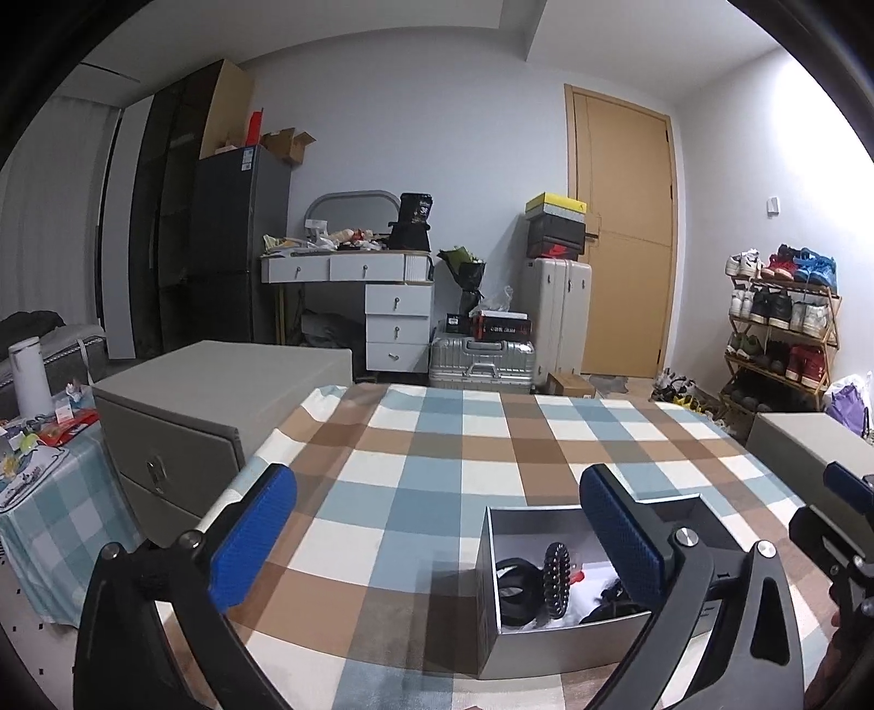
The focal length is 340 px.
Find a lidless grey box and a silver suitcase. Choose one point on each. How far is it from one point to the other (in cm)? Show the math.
Lidless grey box: pixel (523, 533), depth ≈ 20.7 cm
Silver suitcase: pixel (462, 363), depth ≈ 149.5 cm
Difference in the image plane ≈ 16.4 cm
Depth difference = 149.5 - 20.7 = 128.8 cm
Total distance = √(difference in the image plane² + depth difference²) = √(16.4² + 128.8²) = 129.8 cm
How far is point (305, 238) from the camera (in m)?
2.00
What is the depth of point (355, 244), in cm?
164.8
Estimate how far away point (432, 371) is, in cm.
152.4
